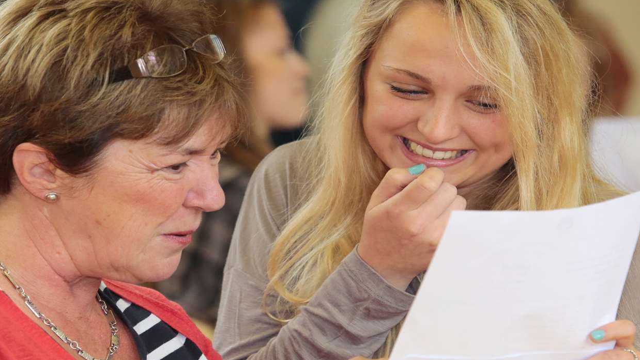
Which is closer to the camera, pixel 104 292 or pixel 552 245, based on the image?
pixel 552 245

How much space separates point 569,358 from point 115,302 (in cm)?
81

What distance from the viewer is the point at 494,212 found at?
1961mm

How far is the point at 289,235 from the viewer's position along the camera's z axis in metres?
3.29

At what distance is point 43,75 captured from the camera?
2.27 meters

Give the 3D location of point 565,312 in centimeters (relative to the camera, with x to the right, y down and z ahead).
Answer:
(28, 15, 220)

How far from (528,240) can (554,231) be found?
3cm

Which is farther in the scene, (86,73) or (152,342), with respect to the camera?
(152,342)

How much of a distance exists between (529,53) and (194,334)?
0.66 meters

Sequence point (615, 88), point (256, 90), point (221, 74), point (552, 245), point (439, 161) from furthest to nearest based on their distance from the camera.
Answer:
1. point (615, 88)
2. point (256, 90)
3. point (439, 161)
4. point (221, 74)
5. point (552, 245)

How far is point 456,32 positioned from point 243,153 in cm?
236

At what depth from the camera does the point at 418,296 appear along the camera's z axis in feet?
6.72

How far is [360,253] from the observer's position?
2.79 meters

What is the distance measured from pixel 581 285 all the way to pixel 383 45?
1.01 m

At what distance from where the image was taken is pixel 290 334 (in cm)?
290

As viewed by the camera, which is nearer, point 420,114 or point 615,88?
point 420,114

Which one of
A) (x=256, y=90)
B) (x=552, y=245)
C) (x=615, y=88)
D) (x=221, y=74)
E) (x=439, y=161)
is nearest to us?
(x=552, y=245)

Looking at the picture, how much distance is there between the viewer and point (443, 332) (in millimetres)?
2127

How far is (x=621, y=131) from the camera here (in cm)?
557

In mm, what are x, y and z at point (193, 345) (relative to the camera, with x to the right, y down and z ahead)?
(-187, 244, 2883)

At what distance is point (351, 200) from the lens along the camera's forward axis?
132 inches

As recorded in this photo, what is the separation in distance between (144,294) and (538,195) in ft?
2.06

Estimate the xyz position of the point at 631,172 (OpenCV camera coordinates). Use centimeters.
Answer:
(88, -2, 558)
